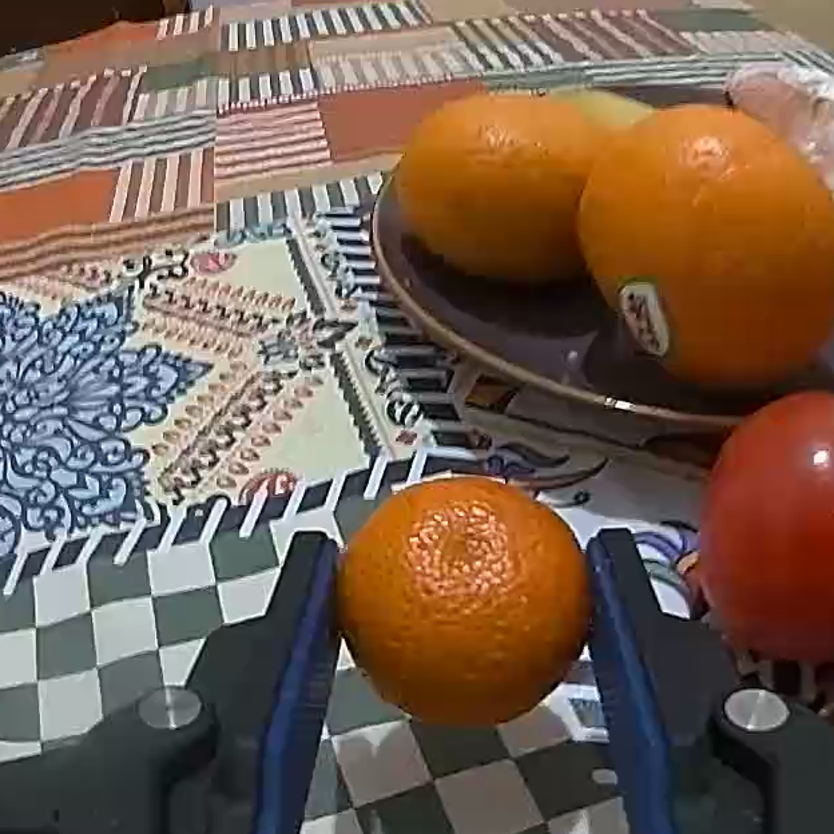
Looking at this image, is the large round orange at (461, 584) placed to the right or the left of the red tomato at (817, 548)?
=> left
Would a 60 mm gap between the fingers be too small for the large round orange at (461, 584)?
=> no
